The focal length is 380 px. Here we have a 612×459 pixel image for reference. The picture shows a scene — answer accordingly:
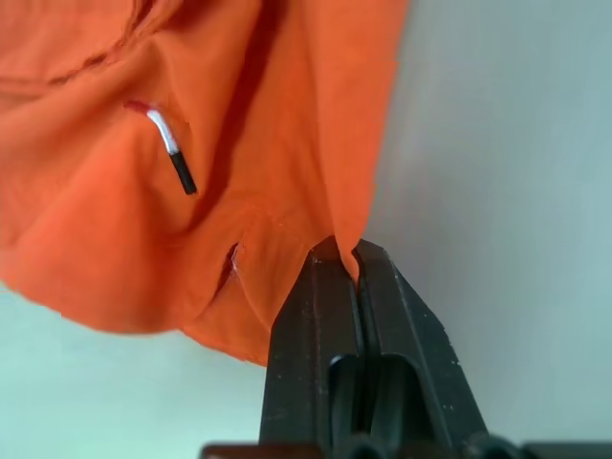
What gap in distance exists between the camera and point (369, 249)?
0.253 feet

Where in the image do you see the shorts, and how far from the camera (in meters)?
[192, 143], 0.105 meters

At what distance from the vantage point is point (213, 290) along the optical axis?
109 mm

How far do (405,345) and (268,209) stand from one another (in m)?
0.057

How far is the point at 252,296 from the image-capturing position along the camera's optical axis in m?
0.106

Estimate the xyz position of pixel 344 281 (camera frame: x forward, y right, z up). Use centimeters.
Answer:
(7.1, 0.7, -1.0)

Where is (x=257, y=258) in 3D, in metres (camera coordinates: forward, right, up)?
(0.105, -0.014, -0.008)

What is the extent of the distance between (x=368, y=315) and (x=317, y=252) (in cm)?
1.8

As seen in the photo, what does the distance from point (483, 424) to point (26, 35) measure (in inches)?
6.01

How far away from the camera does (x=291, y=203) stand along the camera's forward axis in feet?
0.331

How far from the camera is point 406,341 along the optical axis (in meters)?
0.061

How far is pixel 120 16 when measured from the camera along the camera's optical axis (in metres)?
0.105

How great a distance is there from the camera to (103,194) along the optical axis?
0.345ft

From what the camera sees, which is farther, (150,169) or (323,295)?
(150,169)

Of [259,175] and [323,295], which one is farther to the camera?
[259,175]

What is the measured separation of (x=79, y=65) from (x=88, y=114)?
0.052 ft

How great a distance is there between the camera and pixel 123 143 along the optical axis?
10.4 centimetres

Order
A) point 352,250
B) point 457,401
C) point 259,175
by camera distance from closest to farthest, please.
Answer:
point 457,401, point 352,250, point 259,175
